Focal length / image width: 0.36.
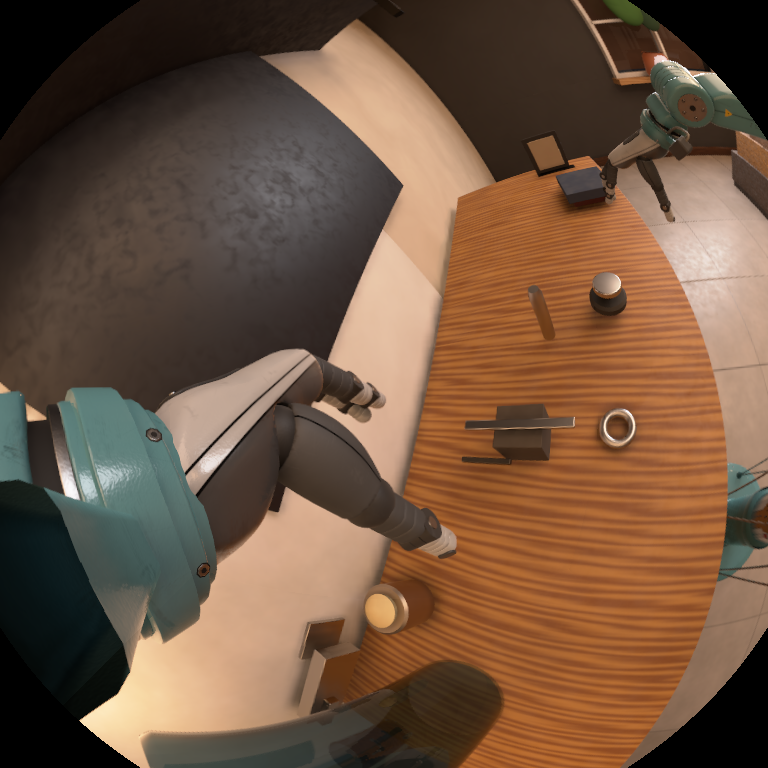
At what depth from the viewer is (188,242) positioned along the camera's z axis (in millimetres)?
307

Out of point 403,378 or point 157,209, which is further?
point 403,378

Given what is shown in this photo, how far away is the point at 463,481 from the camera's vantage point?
53.4cm

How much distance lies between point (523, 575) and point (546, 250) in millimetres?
814

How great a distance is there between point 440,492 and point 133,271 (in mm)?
689

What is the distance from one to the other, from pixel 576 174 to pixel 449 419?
93.4 cm

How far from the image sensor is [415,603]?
0.393 meters

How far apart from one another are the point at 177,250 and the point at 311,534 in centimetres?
53.3

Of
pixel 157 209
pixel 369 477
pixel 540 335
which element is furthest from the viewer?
pixel 540 335

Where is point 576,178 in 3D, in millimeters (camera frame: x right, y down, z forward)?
(633, -676, 559)

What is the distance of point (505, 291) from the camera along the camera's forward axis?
0.681 meters

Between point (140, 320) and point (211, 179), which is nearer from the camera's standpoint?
point (140, 320)

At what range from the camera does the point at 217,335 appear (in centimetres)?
35.0

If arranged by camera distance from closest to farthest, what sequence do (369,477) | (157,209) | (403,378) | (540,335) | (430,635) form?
(369,477)
(157,209)
(430,635)
(540,335)
(403,378)

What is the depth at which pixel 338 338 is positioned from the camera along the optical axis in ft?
1.762

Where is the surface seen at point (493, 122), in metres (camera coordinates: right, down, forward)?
(1.105, -2.638, 1.699)

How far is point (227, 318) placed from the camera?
1.187ft

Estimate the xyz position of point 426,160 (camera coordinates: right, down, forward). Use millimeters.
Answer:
(212, -1117, 1039)

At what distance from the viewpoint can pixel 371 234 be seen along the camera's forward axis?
622 mm

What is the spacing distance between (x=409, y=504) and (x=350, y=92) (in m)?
1.387

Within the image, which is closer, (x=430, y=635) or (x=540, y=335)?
(x=430, y=635)

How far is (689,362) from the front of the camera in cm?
28.7

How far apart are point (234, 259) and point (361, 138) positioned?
2.470 ft
